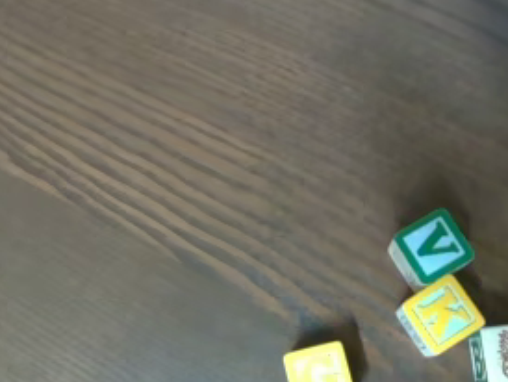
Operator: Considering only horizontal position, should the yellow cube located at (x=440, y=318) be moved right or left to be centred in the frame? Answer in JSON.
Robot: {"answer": "left"}
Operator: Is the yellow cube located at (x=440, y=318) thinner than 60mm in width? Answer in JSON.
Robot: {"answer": true}
